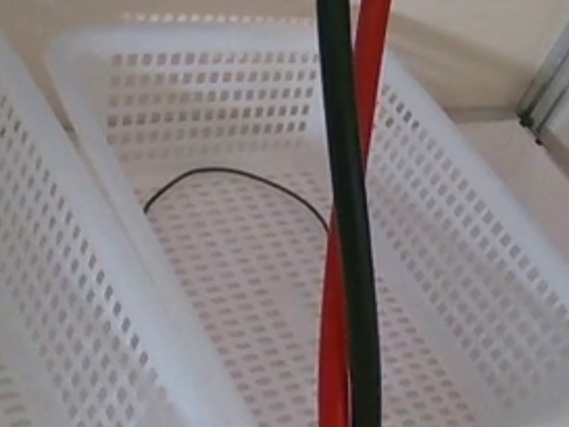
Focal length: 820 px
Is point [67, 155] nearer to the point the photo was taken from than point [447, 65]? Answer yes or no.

Yes.

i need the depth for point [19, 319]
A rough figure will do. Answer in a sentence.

It's 465 millimeters away.

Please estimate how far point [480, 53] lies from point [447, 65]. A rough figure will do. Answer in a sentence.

I'd say 39 millimeters.

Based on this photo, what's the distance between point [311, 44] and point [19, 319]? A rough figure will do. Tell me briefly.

Around 291 millimeters, point to point.

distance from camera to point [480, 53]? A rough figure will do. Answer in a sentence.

It's about 815 millimeters away.

